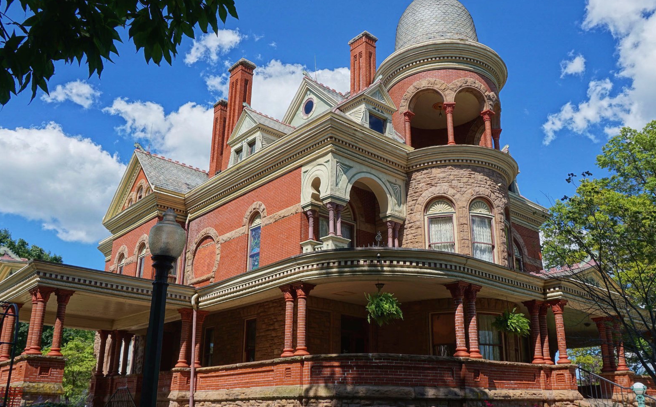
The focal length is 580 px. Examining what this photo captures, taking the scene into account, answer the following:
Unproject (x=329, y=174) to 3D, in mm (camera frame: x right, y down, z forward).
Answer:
(41, -1010, 20325)

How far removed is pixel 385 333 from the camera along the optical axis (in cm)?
2086

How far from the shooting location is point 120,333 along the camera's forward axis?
87.6ft

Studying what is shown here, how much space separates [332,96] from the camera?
25.6 metres

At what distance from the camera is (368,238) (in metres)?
22.8

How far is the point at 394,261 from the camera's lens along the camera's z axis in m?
16.8

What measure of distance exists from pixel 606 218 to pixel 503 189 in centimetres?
393

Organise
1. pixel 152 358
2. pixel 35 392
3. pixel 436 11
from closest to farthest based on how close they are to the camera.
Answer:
pixel 152 358 → pixel 35 392 → pixel 436 11

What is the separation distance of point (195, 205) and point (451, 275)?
1462 cm

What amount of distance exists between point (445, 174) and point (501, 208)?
2472 mm

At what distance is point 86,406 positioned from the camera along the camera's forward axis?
2704 cm

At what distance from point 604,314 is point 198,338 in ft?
47.4

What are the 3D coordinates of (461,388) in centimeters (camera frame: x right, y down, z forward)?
(365, 505, 1578)

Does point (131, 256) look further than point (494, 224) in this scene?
Yes

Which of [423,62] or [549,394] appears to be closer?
[549,394]

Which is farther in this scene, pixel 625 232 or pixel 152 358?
pixel 625 232

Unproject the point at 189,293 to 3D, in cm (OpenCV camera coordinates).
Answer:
(-515, 334, 2171)

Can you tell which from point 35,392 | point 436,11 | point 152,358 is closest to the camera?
point 152,358

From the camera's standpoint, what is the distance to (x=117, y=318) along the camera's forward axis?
85.5 ft

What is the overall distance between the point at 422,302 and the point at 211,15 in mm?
15583

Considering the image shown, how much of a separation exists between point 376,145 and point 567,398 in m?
10.6

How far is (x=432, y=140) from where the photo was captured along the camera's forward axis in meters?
28.2

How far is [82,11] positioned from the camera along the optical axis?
5.49 m
